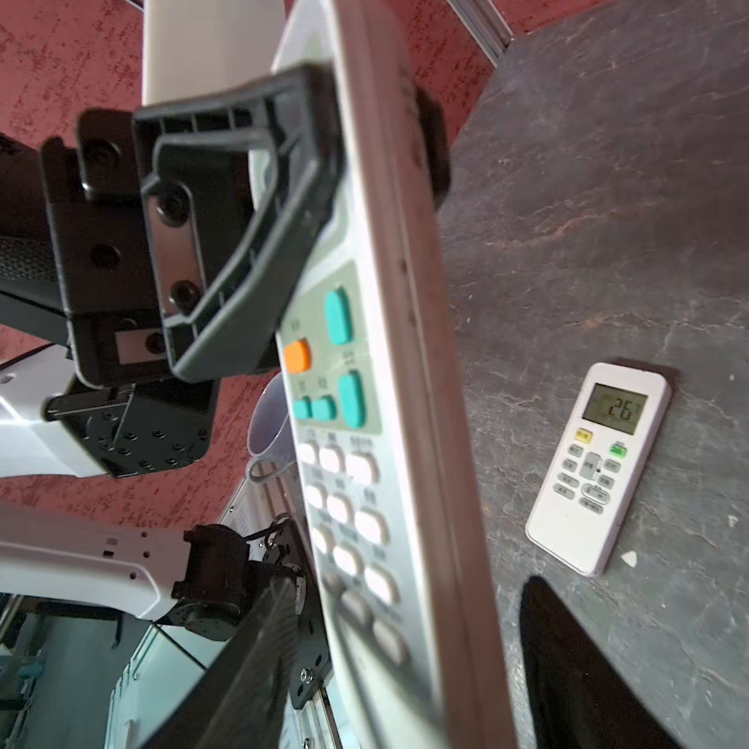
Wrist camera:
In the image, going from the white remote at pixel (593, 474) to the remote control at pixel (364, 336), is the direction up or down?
up
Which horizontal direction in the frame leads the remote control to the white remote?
right
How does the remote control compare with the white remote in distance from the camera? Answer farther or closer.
closer
